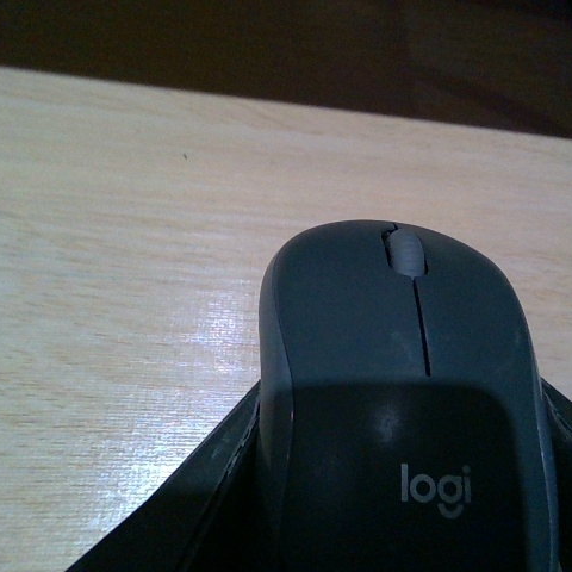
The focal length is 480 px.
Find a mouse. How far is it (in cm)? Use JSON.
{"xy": [405, 453], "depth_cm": 7.3}
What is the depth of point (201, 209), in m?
0.14
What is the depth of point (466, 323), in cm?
8.8
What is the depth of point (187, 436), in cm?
10.7
